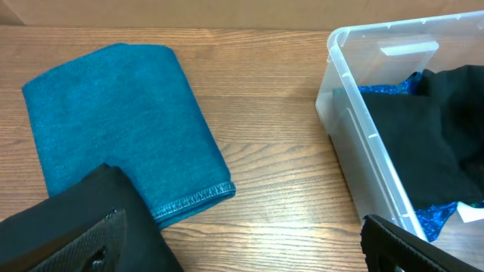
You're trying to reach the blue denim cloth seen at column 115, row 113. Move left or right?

left

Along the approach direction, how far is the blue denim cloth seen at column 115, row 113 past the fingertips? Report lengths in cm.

around 26 centimeters

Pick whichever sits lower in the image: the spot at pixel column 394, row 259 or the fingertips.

the spot at pixel column 394, row 259

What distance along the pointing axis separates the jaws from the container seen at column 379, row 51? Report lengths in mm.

around 289 millimeters

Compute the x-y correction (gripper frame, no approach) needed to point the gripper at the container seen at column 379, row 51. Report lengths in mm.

right: 191 millimeters, up: 29 millimeters

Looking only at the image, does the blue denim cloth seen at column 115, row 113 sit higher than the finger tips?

yes

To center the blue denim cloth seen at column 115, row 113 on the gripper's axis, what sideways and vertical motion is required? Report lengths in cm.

left: 18 centimeters, down: 5 centimeters

